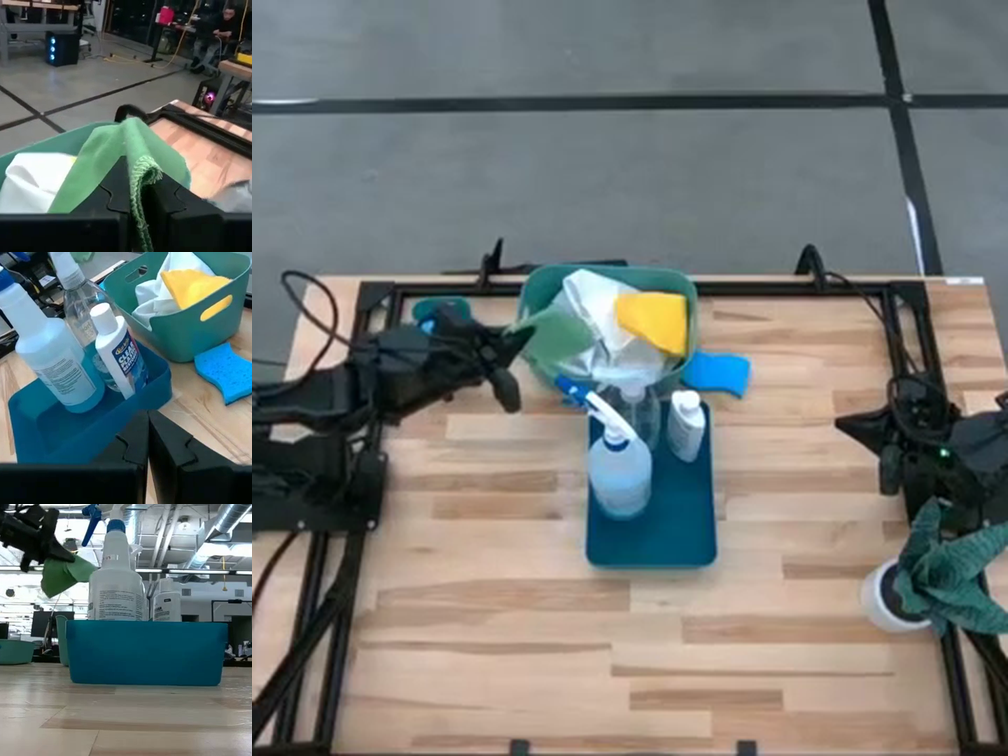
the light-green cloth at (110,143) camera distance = 12.8 centimetres
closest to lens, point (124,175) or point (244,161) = point (124,175)
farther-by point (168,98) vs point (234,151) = 271.3 centimetres
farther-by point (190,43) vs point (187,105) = 387.4 centimetres
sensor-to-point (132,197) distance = 7.0 centimetres
